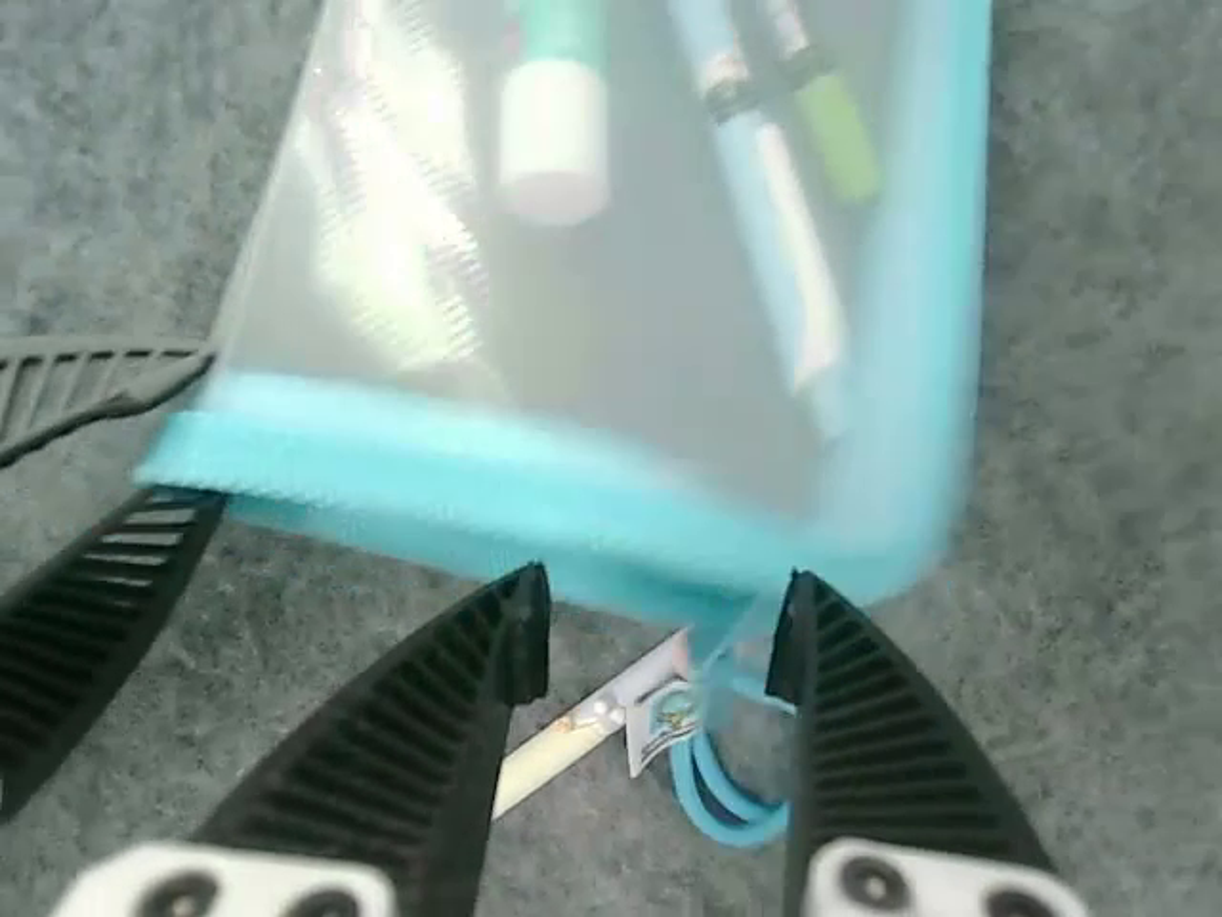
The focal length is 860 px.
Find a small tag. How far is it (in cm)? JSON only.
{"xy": [663, 717], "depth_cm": 25.0}
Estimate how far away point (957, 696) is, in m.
0.256
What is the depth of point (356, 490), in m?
0.144
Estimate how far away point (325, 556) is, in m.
0.234
